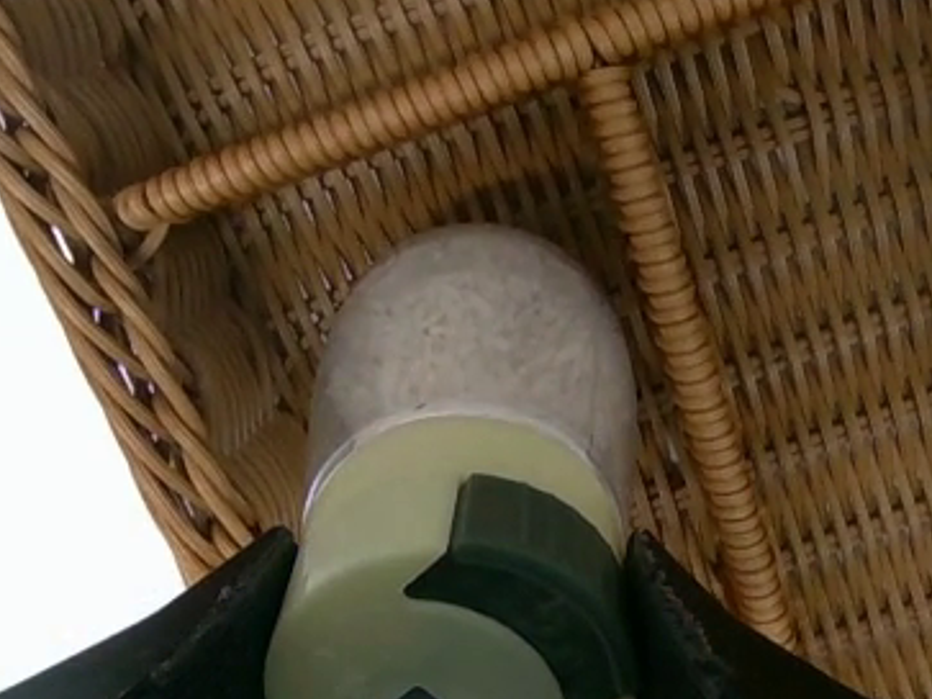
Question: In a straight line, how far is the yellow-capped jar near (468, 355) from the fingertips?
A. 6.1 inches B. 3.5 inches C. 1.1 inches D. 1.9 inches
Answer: C

